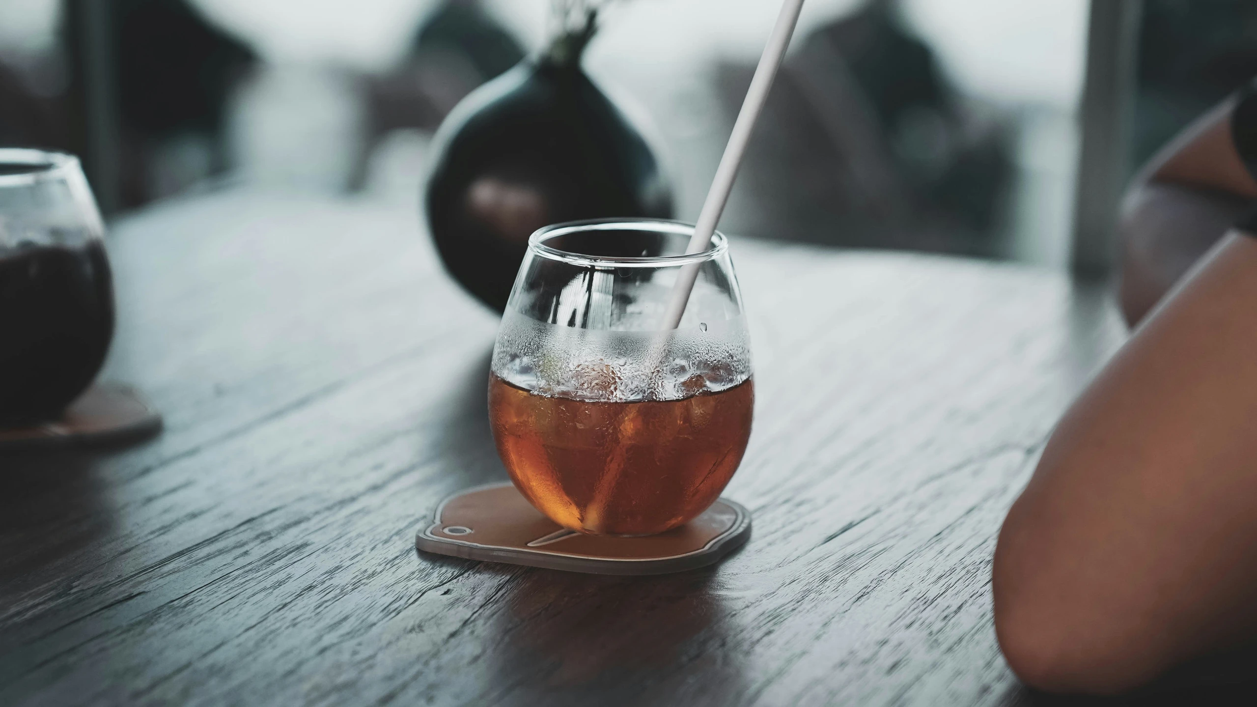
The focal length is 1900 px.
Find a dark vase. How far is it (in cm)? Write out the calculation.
Location: (532, 169)
Edge pixels: (434, 239), (617, 108)
Size in pixels = √((617 − 434)² + (239 − 108)²) = 225 px
Real size ≈ 10.9 cm
Depth = focal length × real size / size in pixels = 1900 × 10.9 / 225 = 92.0 cm
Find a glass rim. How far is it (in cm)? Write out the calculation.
Location: (624, 261)
Edge pixels: (528, 240), (727, 245)
Size in pixels = √((727 − 528)² + (245 − 240)²) = 199 px
Real size ≈ 6.9 cm
Depth = focal length × real size / size in pixels = 1900 × 6.9 / 199 = 65.9 cm
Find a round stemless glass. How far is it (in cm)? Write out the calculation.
Location: (620, 378)
Edge pixels: (620, 219), (622, 533)
Size in pixels = √((622 − 620)² + (533 − 219)²) = 314 px
Real size ≈ 10.7 cm
Depth = focal length × real size / size in pixels = 1900 × 10.7 / 314 = 64.7 cm
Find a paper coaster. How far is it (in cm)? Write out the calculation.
Location: (573, 551)
Edge pixels: (423, 528), (742, 544)
Size in pixels = √((742 − 423)² + (544 − 528)²) = 319 px
Real size ≈ 11.3 cm
Depth = focal length × real size / size in pixels = 1900 × 11.3 / 319 = 67.3 cm
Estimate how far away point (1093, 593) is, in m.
0.572
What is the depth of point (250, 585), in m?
0.647
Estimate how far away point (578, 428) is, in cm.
63.9
